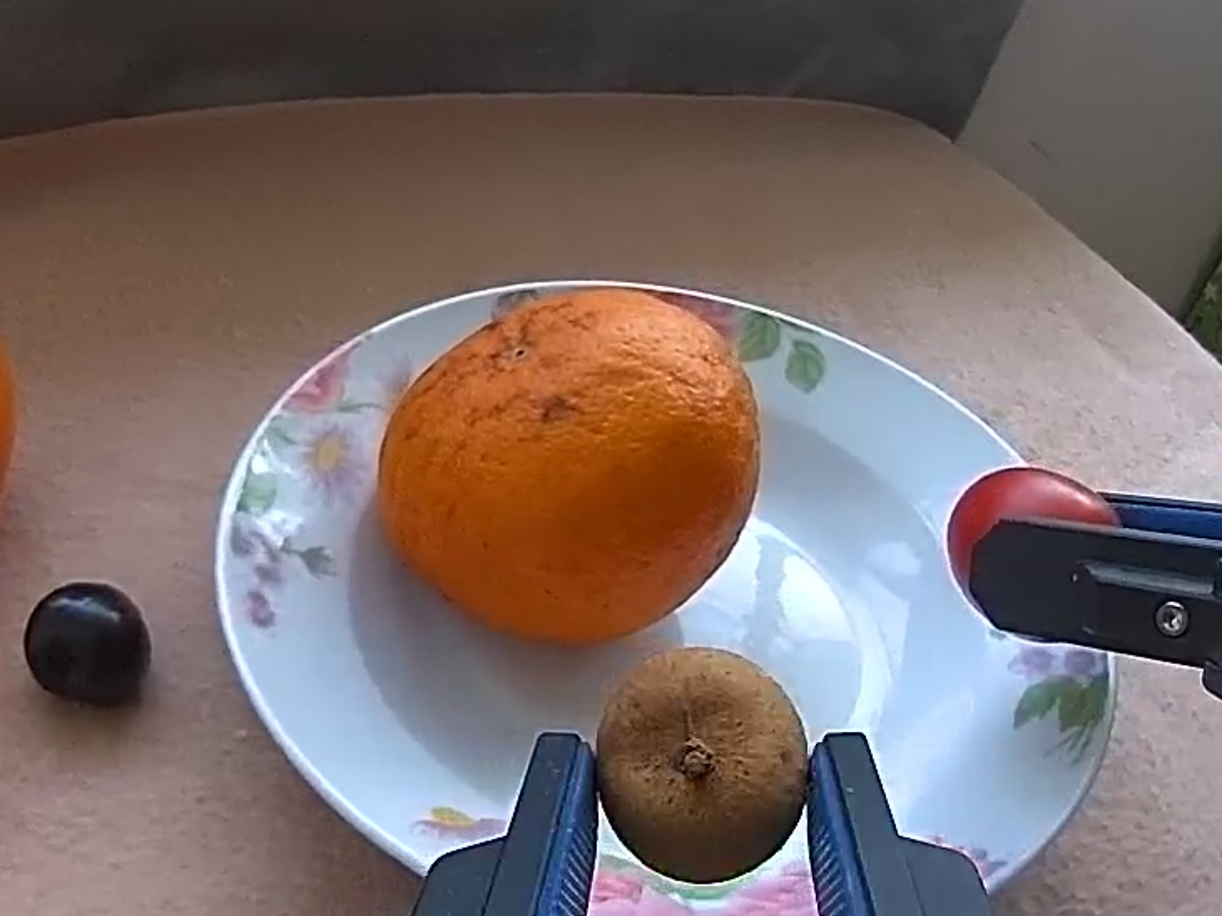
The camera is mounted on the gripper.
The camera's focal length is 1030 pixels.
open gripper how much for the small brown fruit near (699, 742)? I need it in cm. 2.4cm
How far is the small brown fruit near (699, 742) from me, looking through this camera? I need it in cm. 11.3cm
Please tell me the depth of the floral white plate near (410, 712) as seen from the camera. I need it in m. 0.172m
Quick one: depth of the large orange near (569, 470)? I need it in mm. 165mm
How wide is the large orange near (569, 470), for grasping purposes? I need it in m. 0.068m
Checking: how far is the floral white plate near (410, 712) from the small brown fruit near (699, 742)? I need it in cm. 7.8cm
